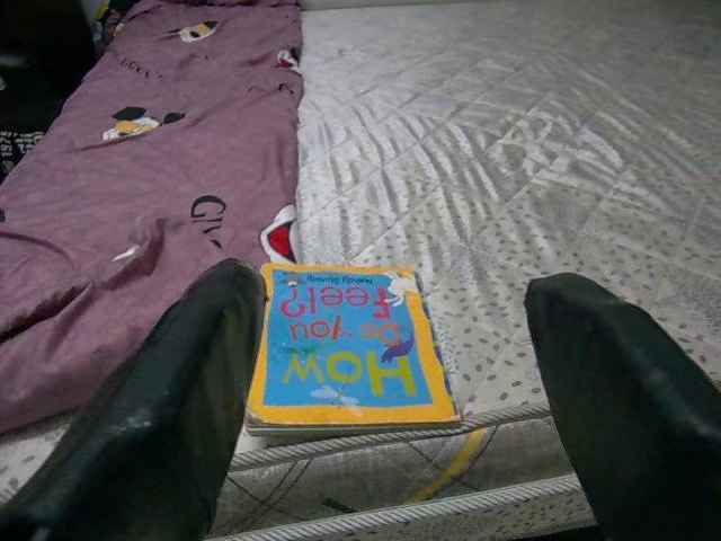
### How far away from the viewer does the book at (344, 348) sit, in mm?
Around 407 millimeters.

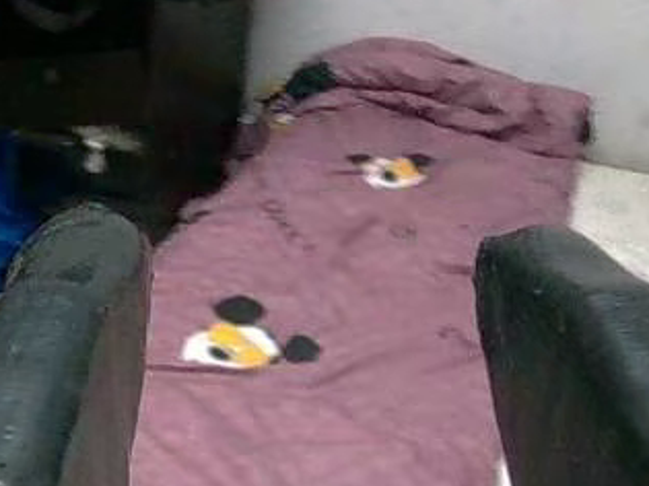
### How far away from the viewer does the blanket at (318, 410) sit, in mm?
Around 747 millimeters.

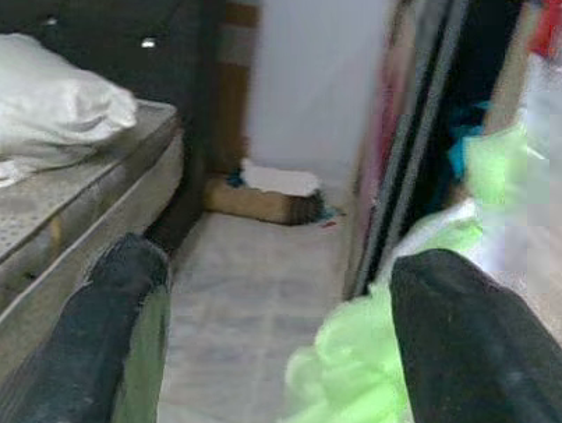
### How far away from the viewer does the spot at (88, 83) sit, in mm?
Around 1088 millimeters.

